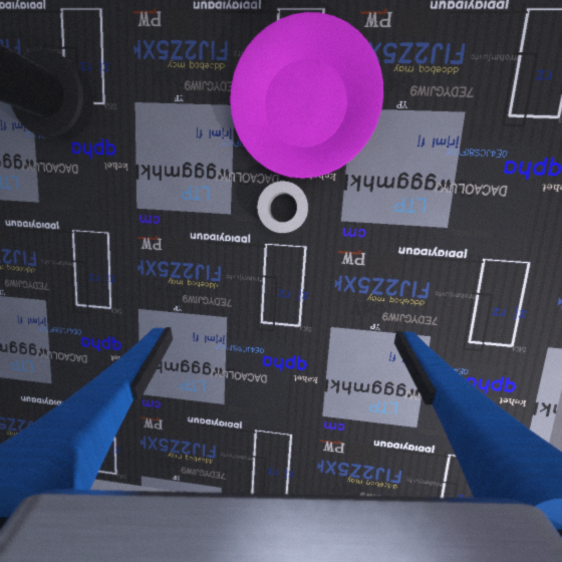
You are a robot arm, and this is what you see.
* **the plate @ (306, 94) distance from viewpoint:** 34 centimeters
* **the spot at pixel (18, 486) distance to camera:** 6 centimeters
* **the spot at pixel (112, 204) depth from viewpoint:** 38 centimeters
* **line length the spot at pixel (470, 159) to the plate @ (306, 94):** 18 centimeters
* **the spot at pixel (470, 159) camera depth:** 33 centimeters
* **direct distance the spot at pixel (58, 373)–the spot at pixel (344, 340):** 38 centimeters
* **nearer to lens (the spot at pixel (387, 468) / the spot at pixel (443, 149)):** the spot at pixel (443, 149)
* **Euclidean distance the spot at pixel (443, 149) to the spot at pixel (387, 468):** 38 centimeters
